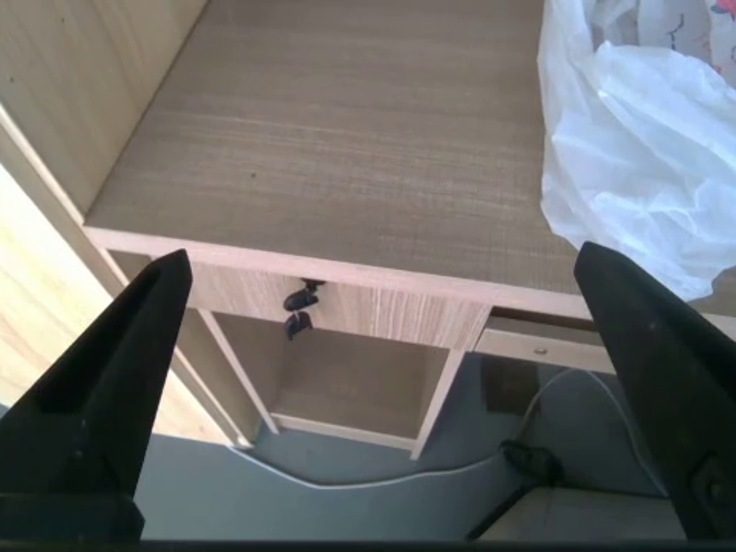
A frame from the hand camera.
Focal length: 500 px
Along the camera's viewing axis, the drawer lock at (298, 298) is 15 inches out.
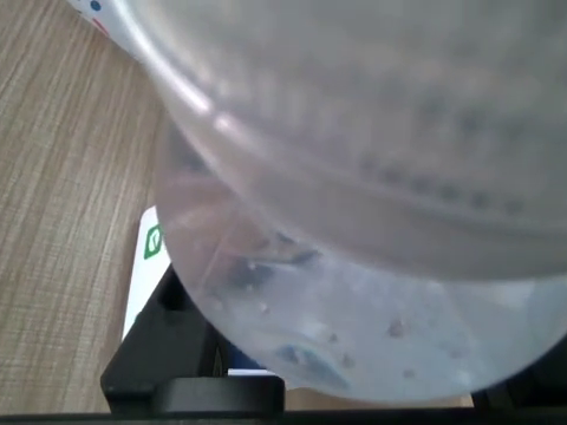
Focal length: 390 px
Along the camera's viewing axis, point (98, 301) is 8 inches out.
